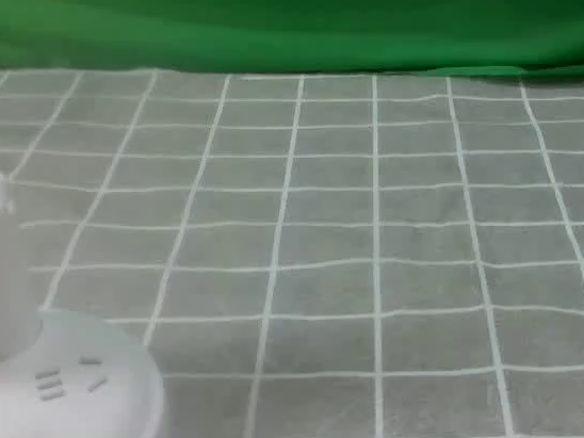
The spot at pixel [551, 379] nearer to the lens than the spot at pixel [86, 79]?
Yes.
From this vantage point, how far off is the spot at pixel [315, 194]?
52.6 cm.
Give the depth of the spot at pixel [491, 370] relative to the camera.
38.2 cm.
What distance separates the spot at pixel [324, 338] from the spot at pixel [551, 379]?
9.7 cm.
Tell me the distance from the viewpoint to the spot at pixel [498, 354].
39.0 cm.
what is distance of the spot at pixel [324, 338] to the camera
41.0 cm.
